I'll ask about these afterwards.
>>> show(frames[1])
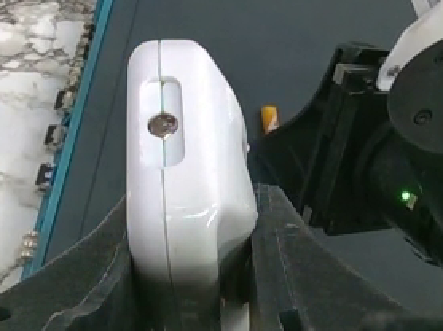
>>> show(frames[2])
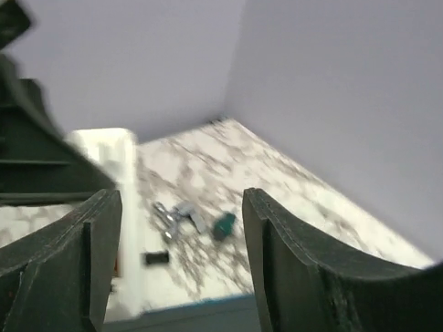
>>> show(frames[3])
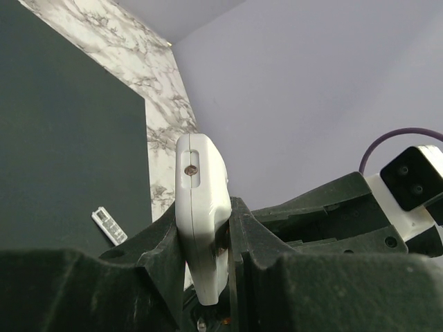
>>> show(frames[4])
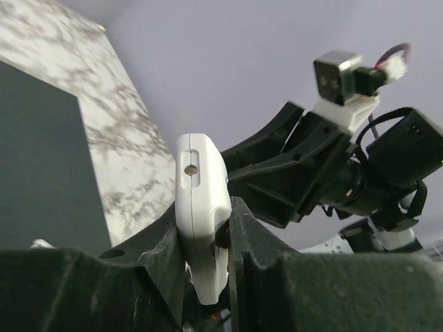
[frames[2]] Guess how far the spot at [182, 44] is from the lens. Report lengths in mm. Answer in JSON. {"answer_mm": 778}
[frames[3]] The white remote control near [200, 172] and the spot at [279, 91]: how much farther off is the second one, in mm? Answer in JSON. {"answer_mm": 730}
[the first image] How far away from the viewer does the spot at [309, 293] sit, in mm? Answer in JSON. {"answer_mm": 86}
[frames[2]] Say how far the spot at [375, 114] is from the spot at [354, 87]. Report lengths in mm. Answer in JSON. {"answer_mm": 67}
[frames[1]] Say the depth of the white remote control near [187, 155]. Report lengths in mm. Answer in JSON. {"answer_mm": 101}
